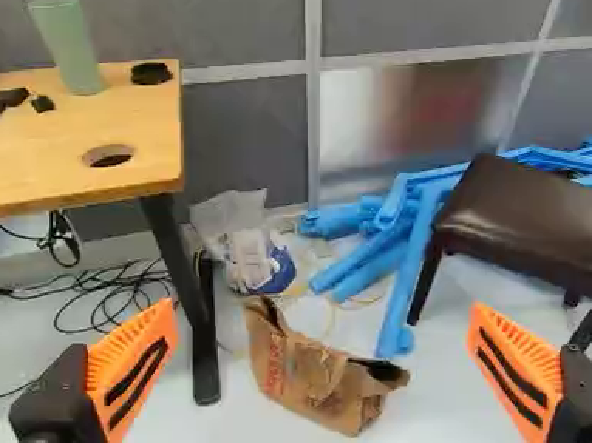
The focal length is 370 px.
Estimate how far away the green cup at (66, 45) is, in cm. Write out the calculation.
Actual size ≈ 8.2 cm
Edges: (49, 51), (90, 37)
Size in pixels = sqrt((90 - 49)^2 + (51 - 37)^2) = 43 px
Depth = focal length * actual size / size in pixels = 370 * 8.2 / 43 = 70.6 cm
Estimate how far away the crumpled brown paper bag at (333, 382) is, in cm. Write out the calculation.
Actual size ≈ 36.4 cm
Edges: (249, 338), (382, 409)
Size in pixels = sqrt((382 - 249)^2 + (409 - 338)^2) = 151 px
Depth = focal length * actual size / size in pixels = 370 * 36.4 / 151 = 89.2 cm
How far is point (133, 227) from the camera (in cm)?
128.3
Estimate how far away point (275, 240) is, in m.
1.268
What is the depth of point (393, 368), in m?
0.747
